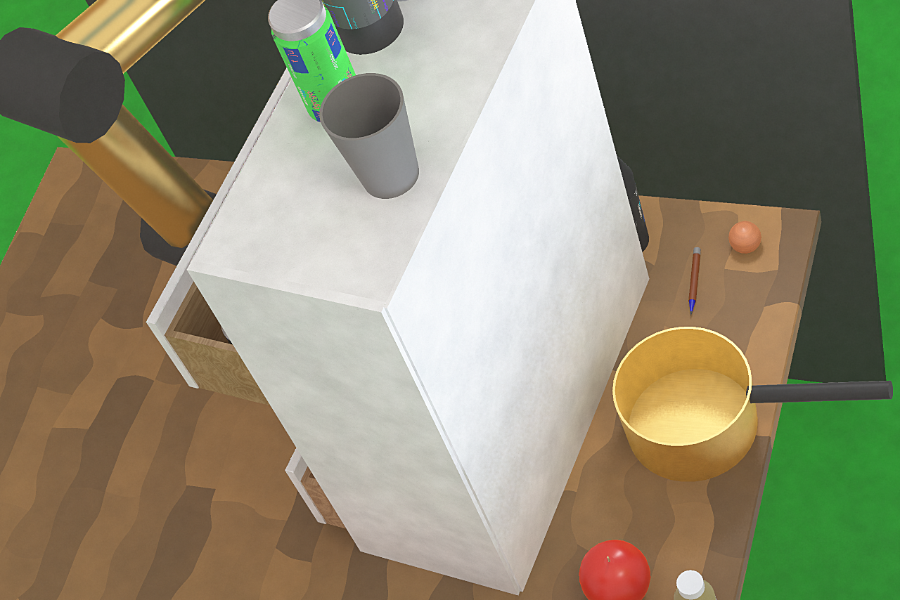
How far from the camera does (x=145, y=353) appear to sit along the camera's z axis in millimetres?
2580

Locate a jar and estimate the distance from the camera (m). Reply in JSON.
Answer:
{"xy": [309, 49], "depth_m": 1.787}

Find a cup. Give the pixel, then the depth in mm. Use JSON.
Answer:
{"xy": [364, 116], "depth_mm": 1797}

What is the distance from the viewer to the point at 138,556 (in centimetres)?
239.2

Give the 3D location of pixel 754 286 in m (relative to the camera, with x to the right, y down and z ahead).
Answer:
(0.400, -0.018, 2.399)

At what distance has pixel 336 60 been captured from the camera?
1.818m

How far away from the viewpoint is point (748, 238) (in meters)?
2.399

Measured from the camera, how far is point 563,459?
7.456 ft

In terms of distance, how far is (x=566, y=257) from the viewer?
7.035ft

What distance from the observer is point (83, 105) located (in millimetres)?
2101

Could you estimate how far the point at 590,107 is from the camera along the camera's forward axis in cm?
212.0

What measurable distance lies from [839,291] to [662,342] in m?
0.803

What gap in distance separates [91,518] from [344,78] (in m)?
0.877

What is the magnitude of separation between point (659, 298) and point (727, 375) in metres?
0.158

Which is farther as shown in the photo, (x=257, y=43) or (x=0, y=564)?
(x=257, y=43)

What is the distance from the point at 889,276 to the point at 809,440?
14.54 inches

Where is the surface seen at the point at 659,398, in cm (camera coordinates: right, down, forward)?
(26.8, 12.6, 233.3)

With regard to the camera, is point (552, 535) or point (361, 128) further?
point (552, 535)

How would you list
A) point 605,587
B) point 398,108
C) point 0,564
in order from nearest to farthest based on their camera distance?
point 398,108, point 605,587, point 0,564
